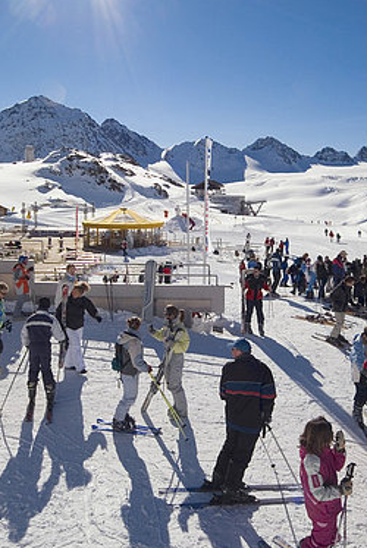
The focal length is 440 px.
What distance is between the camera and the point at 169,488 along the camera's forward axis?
18.4ft

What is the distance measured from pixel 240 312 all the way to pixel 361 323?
3625 mm

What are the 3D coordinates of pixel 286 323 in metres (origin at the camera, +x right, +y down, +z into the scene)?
(3.03, 1.39, 13.10)

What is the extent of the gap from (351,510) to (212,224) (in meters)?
49.9

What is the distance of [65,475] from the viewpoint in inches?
227

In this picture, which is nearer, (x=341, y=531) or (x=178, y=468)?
(x=341, y=531)

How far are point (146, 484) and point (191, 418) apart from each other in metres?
1.84

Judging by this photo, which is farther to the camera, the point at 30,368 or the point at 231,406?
the point at 30,368

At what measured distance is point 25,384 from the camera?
8.38m

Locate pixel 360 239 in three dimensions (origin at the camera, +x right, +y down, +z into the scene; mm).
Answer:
(17956, -3585, 44349)

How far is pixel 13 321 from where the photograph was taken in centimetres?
1173

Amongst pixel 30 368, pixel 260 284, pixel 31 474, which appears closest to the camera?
pixel 31 474

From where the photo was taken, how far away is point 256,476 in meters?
5.89

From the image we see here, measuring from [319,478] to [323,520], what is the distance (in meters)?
0.50

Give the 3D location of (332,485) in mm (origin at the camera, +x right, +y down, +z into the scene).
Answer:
(1321, 1852, 4152)

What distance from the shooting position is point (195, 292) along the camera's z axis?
1237cm

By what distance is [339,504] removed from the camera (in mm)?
4353

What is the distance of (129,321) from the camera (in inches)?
252

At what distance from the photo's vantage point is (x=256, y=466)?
6121 mm

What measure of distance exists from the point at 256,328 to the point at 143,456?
21.7 feet

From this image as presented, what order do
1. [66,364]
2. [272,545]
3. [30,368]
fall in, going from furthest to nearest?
[66,364], [30,368], [272,545]

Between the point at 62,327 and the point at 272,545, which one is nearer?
the point at 272,545

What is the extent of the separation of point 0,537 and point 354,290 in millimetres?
13052
